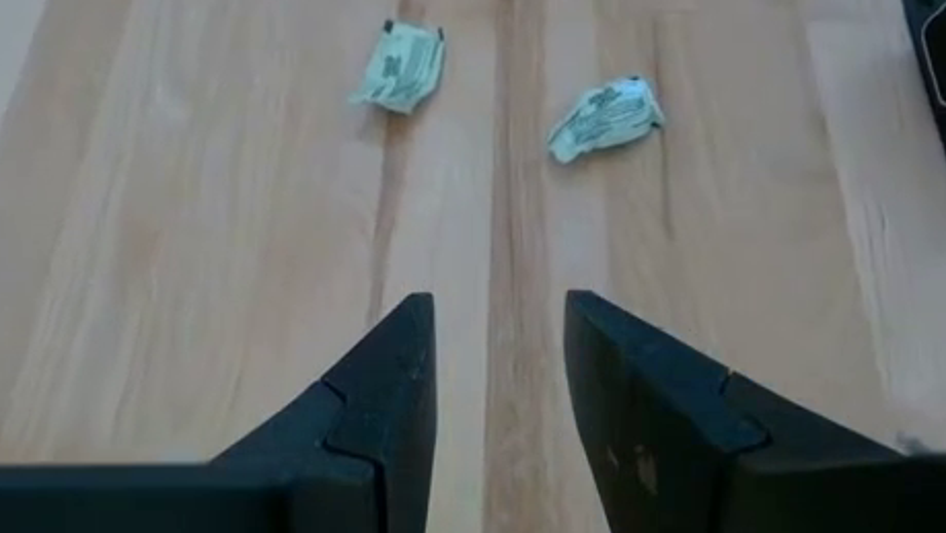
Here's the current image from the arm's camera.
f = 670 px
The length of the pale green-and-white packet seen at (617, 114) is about 0.050 m.
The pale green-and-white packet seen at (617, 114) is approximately 0.026 m in width.
